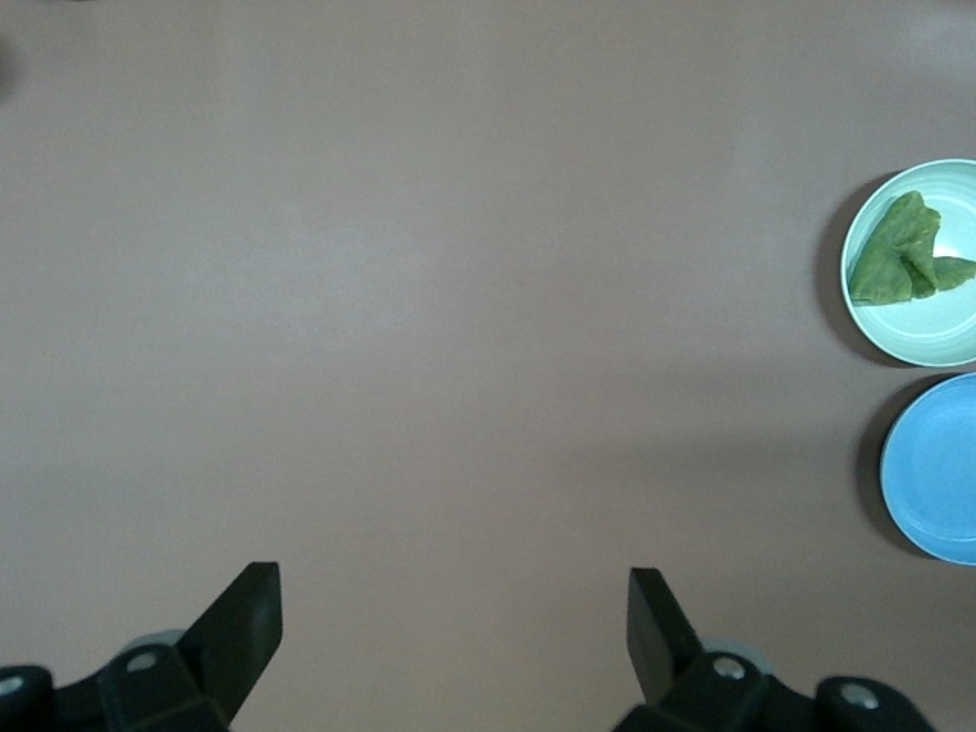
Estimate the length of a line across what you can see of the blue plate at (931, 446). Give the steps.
Real size ≈ 16.2 cm
Edges: (927, 391), (927, 551)
Size in the image = 551 - 391 = 160 px
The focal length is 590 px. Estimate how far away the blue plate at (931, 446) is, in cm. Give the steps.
Distance from the camera = focal length * real size / size in the image = 590 * 16.2 / 160 = 59.7 cm
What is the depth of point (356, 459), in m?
0.618
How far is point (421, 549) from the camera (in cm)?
62.3
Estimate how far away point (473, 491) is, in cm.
61.7
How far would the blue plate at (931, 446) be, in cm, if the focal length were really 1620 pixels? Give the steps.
Distance from the camera = focal length * real size / size in the image = 1620 * 16.2 / 160 = 164.0 cm
